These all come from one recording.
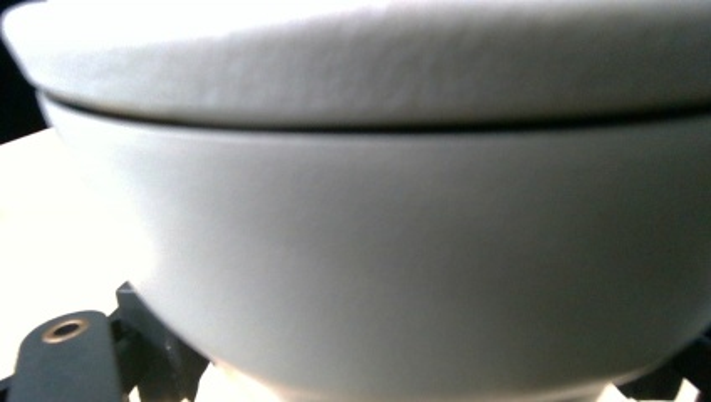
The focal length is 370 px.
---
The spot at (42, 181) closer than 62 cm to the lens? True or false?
true
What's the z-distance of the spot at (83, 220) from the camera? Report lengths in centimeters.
32.4 cm
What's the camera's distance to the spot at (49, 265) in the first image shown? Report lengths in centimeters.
28.1 cm
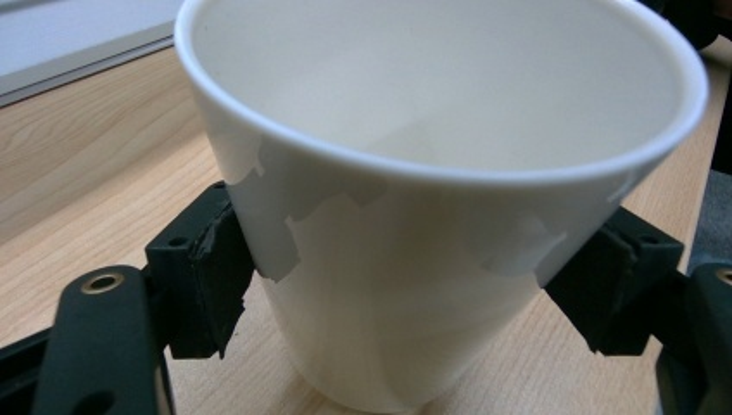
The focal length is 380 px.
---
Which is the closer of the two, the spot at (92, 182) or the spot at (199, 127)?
the spot at (92, 182)
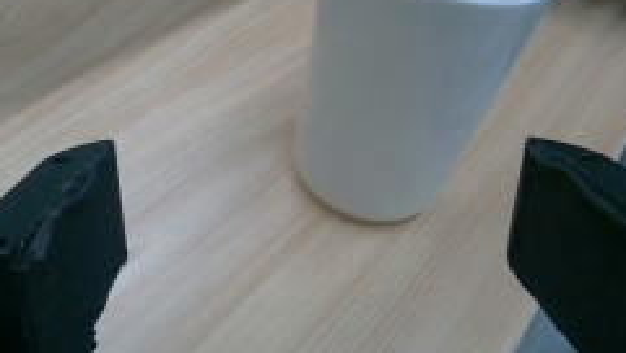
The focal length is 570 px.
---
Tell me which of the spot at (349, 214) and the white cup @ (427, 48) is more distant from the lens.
the spot at (349, 214)
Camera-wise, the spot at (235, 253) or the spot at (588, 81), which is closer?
the spot at (235, 253)
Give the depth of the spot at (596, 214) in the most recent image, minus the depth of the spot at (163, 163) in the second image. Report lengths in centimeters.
-9.3 cm
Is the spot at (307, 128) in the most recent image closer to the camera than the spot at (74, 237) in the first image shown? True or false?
true
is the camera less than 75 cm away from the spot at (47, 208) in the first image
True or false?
true
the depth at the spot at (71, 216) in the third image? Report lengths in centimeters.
8.3 cm
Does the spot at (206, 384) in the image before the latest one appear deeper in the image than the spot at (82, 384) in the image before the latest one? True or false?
true
